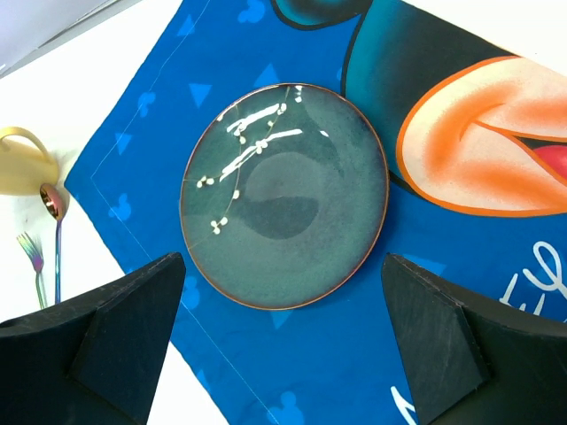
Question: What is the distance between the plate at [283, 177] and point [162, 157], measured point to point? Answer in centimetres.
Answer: about 17.3 cm

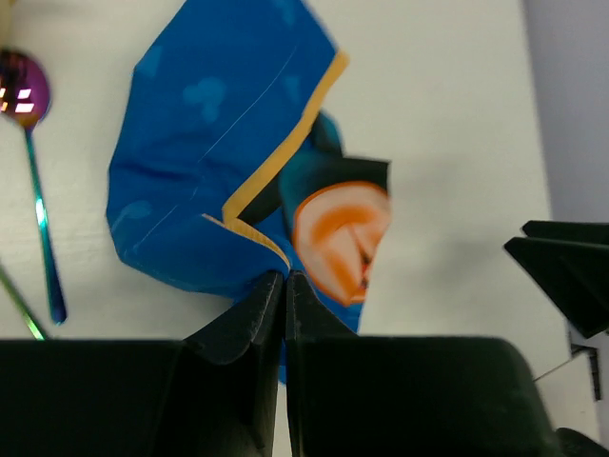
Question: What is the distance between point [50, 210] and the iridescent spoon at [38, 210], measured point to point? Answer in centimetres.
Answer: about 0.8 cm

